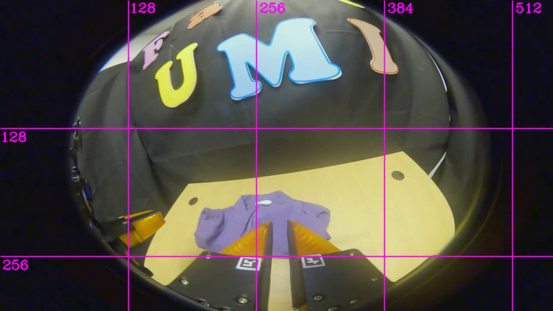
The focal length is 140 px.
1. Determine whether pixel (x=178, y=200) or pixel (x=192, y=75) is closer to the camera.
pixel (x=192, y=75)
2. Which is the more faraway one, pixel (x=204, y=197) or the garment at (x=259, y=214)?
pixel (x=204, y=197)
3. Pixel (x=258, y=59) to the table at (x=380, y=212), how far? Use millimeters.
about 631 millimetres
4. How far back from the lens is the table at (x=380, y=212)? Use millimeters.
about 280 millimetres
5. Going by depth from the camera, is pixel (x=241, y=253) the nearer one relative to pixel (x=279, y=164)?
yes
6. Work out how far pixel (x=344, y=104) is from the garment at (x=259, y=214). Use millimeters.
about 488 millimetres
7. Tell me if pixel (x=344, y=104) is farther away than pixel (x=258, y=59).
yes
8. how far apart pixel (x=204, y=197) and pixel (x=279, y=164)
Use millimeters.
about 358 millimetres
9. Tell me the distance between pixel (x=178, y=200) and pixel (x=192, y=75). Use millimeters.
about 614 millimetres
